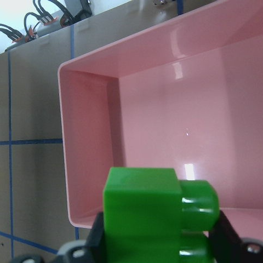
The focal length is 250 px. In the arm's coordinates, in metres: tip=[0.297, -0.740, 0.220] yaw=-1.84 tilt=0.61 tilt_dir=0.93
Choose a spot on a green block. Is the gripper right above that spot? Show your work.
Green block: pixel (153, 211)
Going straight down, the gripper lands at: (159, 223)
Offset right in the picture ≈ 0.016 m (measured in the arm's xy plane; from this camera angle, the point appears left of the landing spot)
Offset up in the picture ≈ 0.015 m
Picture right, in the arm's axes = (cos(yaw), sin(yaw)) = (cos(-1.84), sin(-1.84)) = (-0.266, -0.964)
Picture up, in the arm's axes = (-sin(yaw), cos(yaw)) = (0.964, -0.266)
Move = offset right × picture right + offset up × picture up = 0.016 × (-0.266, -0.964) + 0.015 × (0.964, -0.266) = (0.010, -0.019) m
Goal = tip + move = (0.297, -0.740) + (0.010, -0.019) = (0.307, -0.759) m
Length of the move = √(0.010² + (-0.019)²) = 0.021 m
Lined up (within 0.02 m)? 0.021 ≥ 0.02, so no
